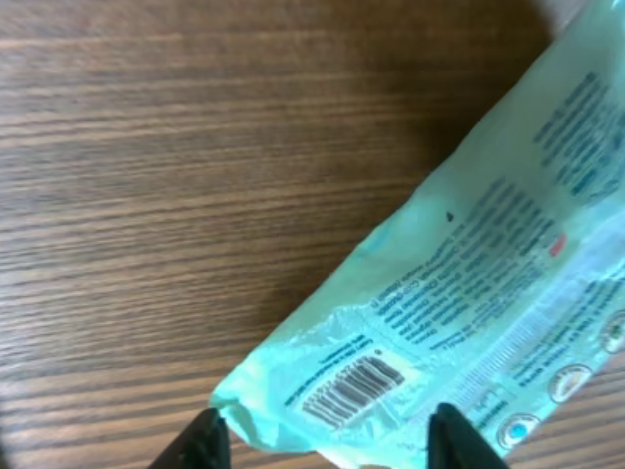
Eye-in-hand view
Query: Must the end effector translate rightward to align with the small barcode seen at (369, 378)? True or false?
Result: True.
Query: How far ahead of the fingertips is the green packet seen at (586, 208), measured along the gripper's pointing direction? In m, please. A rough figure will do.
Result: 0.04m.
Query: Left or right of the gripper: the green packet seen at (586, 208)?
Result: Right.
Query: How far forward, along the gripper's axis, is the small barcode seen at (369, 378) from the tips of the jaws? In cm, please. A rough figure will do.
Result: 3cm.
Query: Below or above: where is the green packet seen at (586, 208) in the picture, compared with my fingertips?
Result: Above.
